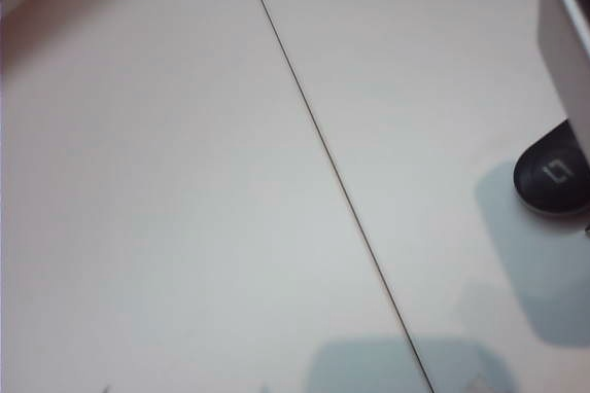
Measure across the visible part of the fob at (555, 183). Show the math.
Real size ≈ 3.3 cm
Edge pixels: (536, 142), (569, 213)
Size in pixels = sqrt((569 - 536)^2 + (213 - 142)^2) = 78 px
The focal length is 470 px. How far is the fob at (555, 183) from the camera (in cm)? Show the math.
Distance from the camera = focal length * real size / size in pixels = 470 * 3.3 / 78 = 19.9 cm
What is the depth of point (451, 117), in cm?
23.4
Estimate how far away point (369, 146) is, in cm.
24.7
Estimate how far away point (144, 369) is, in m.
0.254
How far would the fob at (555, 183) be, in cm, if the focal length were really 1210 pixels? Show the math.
Distance from the camera = focal length * real size / size in pixels = 1210 * 3.3 / 78 = 51.2 cm
